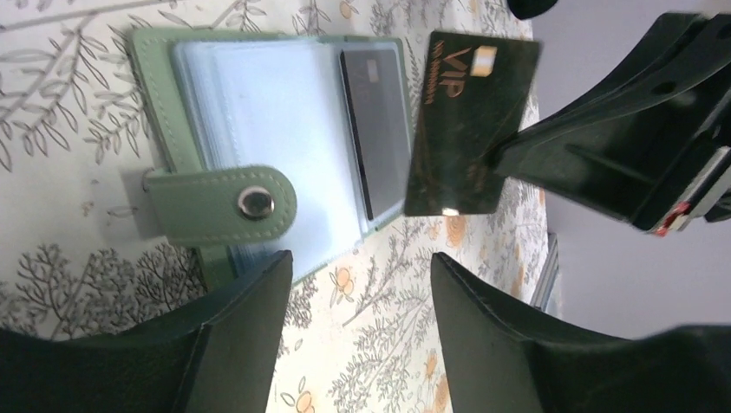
- distance the card holder at <171, 111> and the dark VIP card at <470, 124>
- 4.8 inches
- I'd like the distance from the camera to the card holder at <171, 111>.
- 4.7 inches
- Give the depth of pixel <589, 337> relative to the camera.
- 2.6 inches
